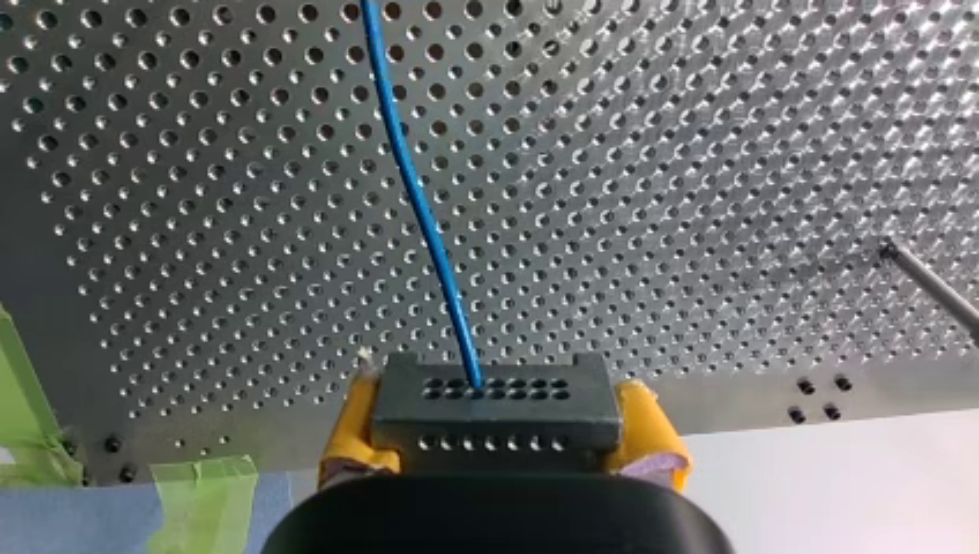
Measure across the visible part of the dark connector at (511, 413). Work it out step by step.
Actual size: about 4.1 cm
Edge pixels: (370, 413), (615, 413)
Size in the image = 615 - 370 = 245 px
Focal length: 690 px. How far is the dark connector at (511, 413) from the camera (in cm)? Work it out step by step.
Depth = focal length * actual size / size in the image = 690 * 4.1 / 245 = 11.5 cm
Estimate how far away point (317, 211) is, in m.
0.40
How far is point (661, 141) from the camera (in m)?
0.40
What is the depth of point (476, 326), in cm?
46.3
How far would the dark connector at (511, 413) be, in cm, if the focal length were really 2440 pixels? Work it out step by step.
Depth = focal length * actual size / size in the image = 2440 * 4.1 / 245 = 40.8 cm
